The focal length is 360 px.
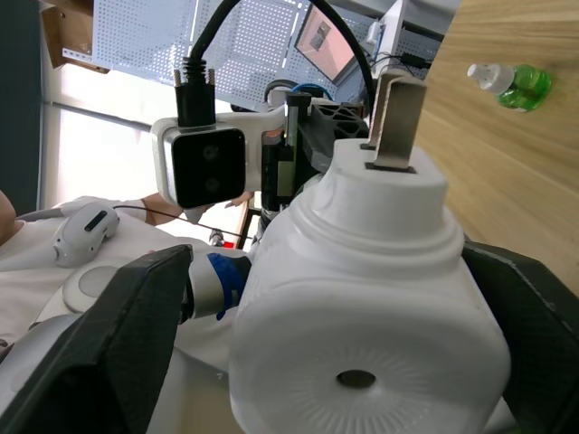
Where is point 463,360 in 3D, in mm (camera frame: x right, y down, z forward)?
(32, 27, 65)

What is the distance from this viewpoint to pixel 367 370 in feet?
0.233

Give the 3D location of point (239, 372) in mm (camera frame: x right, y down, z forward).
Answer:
(-11, 34, 77)

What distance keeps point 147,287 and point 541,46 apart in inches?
18.86

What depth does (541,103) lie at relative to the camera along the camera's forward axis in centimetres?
36.6

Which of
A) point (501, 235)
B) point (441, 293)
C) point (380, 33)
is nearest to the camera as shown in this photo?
point (441, 293)

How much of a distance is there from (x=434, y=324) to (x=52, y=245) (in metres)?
0.791

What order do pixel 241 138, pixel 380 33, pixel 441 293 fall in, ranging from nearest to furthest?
pixel 441 293, pixel 241 138, pixel 380 33

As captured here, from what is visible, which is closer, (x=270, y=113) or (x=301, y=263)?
(x=301, y=263)

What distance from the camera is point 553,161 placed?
33.9cm

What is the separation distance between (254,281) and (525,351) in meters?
0.055

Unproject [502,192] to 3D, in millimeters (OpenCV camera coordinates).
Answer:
(234, -24, 387)

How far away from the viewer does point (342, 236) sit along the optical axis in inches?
2.63

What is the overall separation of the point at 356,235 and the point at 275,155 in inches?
5.03

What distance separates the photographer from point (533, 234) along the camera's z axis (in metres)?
0.339

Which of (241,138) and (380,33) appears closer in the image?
(241,138)

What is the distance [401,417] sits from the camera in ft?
0.252

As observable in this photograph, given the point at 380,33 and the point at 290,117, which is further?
the point at 380,33

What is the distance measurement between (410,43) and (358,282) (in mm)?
1014

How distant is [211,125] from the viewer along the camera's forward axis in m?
0.187

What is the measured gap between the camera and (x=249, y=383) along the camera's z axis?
3.06 inches

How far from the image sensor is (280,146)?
0.612ft

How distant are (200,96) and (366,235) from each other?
143mm
